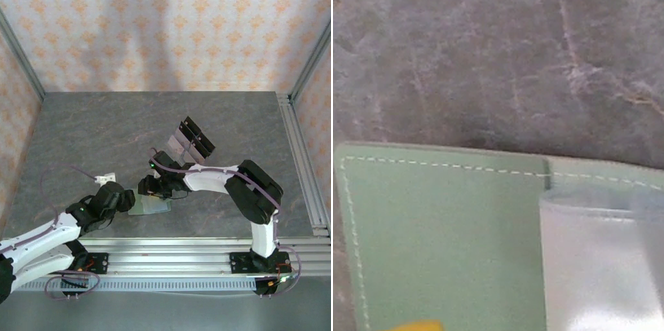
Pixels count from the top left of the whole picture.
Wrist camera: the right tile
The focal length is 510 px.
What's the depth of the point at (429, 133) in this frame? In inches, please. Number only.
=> 5.4
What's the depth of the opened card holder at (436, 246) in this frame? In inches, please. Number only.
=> 5.7
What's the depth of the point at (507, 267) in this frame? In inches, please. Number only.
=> 4.9
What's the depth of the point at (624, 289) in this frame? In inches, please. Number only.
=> 3.9
